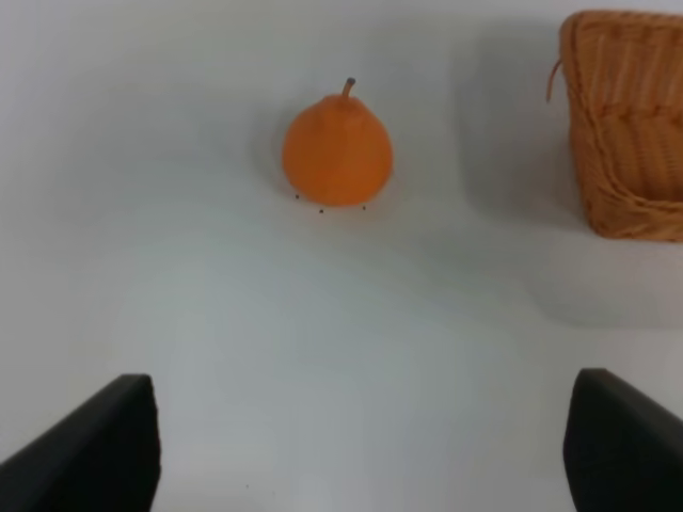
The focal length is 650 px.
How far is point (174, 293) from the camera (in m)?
0.469
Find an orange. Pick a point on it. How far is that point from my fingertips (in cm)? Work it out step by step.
Where the fingertips would meet: pixel (365, 417), depth ~ 12.4 cm
Orange: pixel (337, 152), depth ~ 45.0 cm
Ahead = object depth - fingertip depth = 45.0 - 12.4 = 32.6 cm
Right of the fingertips ~ -1.0 cm
Down from the fingertips ~ -10.5 cm
Distance = sqrt(ahead**2 + right**2 + down**2) = sqrt(32.6**2 + (-1.0)**2 + (-10.5)**2) = 34.3 cm
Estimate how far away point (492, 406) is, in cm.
44.4
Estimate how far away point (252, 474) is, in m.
0.418
